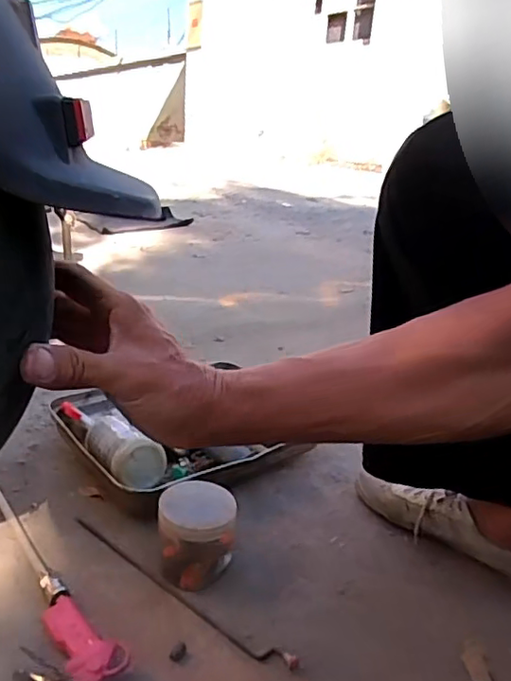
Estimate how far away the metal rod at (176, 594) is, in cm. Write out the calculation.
Opposite edges: (78, 523), (300, 666)
Actual span ≈ 28.4 cm
Span in pixels = √((300 - 78)² + (666 - 523)²) = 264 px
Focal length ≈ 570 px
Distance from the camera = focal length · actual span / span in pixels = 570 · 28.4 / 264 = 61.3 cm
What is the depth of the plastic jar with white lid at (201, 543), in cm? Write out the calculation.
Opposite edges: (195, 480), (195, 592)
Actual span ≈ 12.2 cm
Span in pixels = 592 - 480 = 112 px
Distance from the camera = focal length · actual span / span in pixels = 570 · 12.2 / 112 = 62.1 cm
